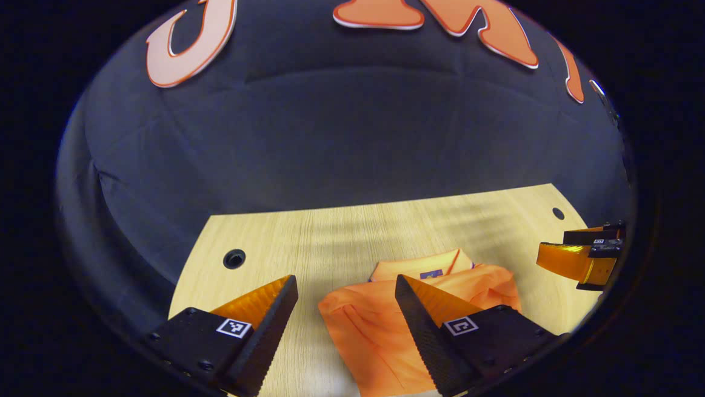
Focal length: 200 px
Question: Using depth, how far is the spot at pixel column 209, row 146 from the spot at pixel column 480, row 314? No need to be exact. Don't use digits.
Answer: forty-five centimetres

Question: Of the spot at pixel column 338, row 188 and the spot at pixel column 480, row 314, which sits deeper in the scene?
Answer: the spot at pixel column 338, row 188

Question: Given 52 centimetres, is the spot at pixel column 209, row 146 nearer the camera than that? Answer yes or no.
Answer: yes

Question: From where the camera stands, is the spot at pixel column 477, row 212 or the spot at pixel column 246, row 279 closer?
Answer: the spot at pixel column 246, row 279

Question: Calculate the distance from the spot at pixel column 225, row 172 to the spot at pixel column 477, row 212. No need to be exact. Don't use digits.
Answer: fifty-seven centimetres

